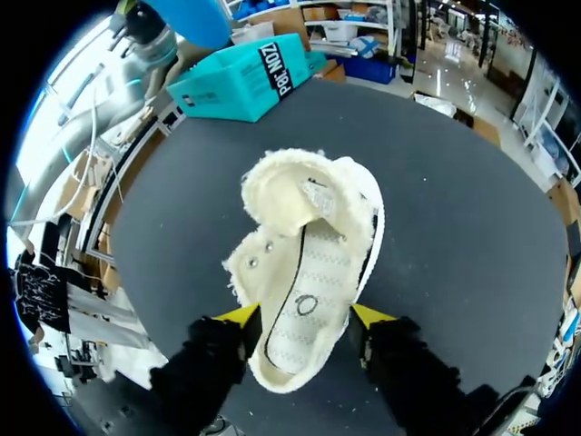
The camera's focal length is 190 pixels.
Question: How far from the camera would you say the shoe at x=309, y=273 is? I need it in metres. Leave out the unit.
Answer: 0.21

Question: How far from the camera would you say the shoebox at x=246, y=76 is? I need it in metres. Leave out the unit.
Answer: 0.25

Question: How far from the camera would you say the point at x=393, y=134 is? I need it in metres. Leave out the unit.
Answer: 0.26

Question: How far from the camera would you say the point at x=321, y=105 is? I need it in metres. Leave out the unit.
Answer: 0.32

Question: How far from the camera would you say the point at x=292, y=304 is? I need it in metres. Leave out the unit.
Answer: 0.20

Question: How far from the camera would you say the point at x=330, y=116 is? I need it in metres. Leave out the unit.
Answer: 0.30

